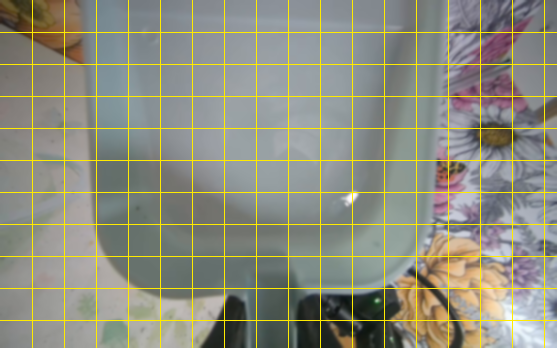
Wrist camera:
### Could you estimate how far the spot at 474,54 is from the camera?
63.4 cm.

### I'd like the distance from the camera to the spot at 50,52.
33.6 cm.

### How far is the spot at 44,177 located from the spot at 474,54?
110.8 cm.

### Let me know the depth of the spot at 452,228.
68.4 cm.

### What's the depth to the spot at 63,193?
29.9 cm.

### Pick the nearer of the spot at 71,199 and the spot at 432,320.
The spot at 71,199.

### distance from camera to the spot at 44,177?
28.6 cm.

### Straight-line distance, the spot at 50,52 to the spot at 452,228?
113.9 cm.

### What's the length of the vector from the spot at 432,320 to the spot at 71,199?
104.0 cm.

